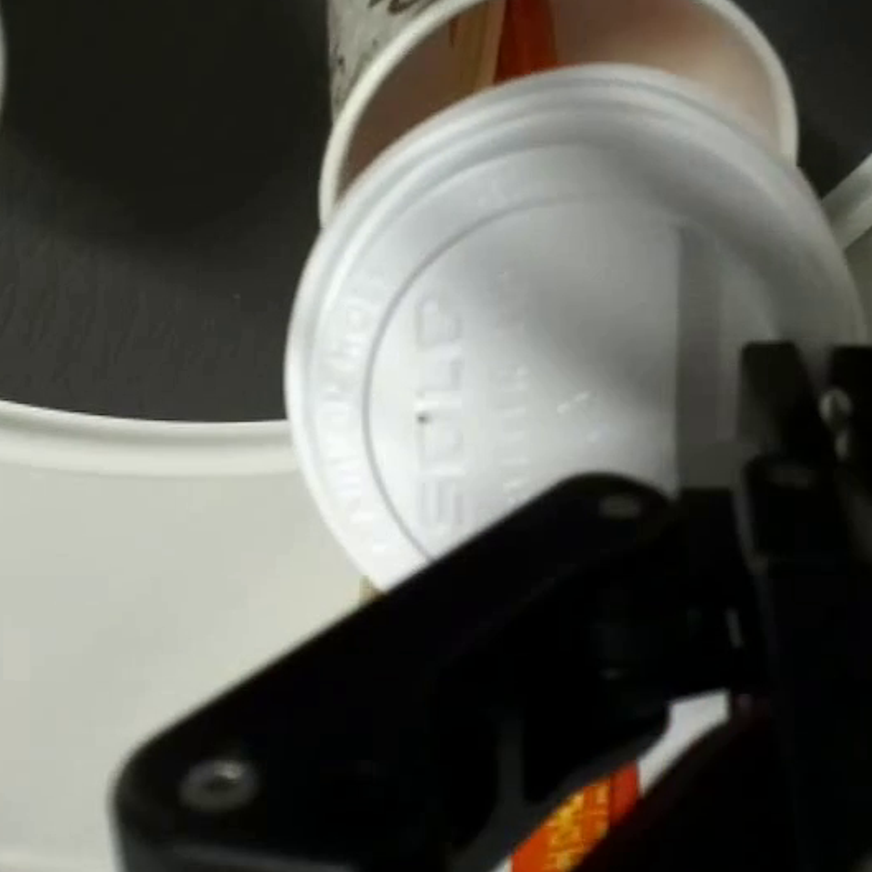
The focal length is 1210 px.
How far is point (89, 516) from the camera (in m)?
0.393
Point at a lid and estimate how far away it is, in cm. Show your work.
Location: (579, 238)
Edges: (285, 388), (819, 209)
Apparent size = √((819 − 285)² + (388 − 209)²) = 563 px
Real size ≈ 8.2 cm
Depth = focal length × real size ÷ apparent size = 1210 × 8.2 ÷ 563 = 17.6 cm
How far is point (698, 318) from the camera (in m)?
0.175
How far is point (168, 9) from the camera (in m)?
0.290
